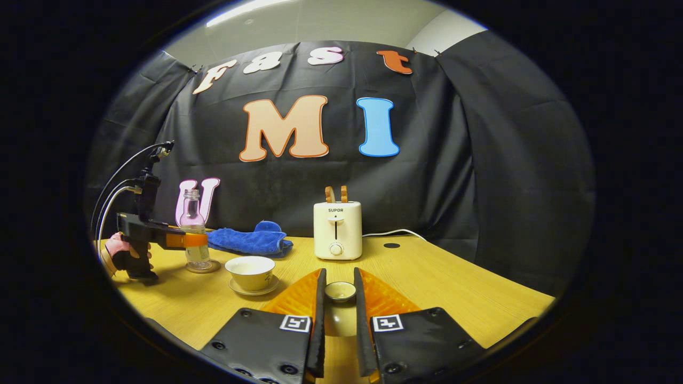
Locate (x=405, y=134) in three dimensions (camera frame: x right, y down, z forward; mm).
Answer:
(274, -308, 669)

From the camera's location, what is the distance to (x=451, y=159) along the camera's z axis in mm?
603

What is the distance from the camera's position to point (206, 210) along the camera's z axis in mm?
622

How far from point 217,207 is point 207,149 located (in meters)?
0.34

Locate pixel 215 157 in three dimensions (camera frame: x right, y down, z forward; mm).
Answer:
(-628, -219, 654)

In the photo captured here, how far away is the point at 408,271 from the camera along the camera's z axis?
33.1 cm

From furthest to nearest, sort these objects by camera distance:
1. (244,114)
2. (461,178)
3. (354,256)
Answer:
(244,114), (461,178), (354,256)

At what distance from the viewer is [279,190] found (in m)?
0.70

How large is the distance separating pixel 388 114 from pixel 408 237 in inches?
24.17

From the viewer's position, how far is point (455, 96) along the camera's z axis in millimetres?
615

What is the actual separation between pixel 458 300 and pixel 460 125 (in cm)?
78.7

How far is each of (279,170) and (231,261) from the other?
1.661 ft

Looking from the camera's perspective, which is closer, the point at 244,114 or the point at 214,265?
the point at 214,265

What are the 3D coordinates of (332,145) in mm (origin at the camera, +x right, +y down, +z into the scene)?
(-43, -238, 677)

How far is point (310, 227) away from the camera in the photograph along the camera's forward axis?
723 millimetres

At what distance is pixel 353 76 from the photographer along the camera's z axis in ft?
2.20

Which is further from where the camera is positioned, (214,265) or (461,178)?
(461,178)

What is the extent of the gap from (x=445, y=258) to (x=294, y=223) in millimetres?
605

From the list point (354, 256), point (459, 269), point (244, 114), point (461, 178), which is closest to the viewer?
point (459, 269)

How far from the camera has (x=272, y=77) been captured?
64.4 centimetres

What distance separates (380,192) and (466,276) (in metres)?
0.48

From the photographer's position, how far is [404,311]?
7.2cm
